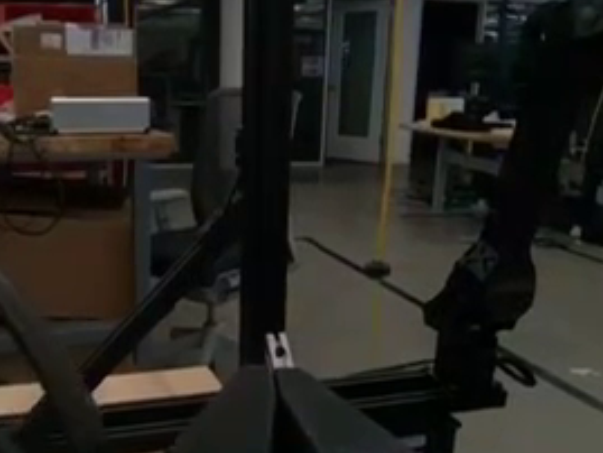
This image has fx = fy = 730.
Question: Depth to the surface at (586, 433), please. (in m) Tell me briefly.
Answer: The surface at (586, 433) sits 2.47 m from the camera.

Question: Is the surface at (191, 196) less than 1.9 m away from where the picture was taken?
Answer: nope

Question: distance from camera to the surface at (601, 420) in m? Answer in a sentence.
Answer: From the viewpoint of this photo, the surface at (601, 420) is 2.60 m away.

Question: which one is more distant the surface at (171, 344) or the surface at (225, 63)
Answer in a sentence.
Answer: Of the pair the surface at (171, 344) and the surface at (225, 63), the one farther out is the surface at (225, 63).

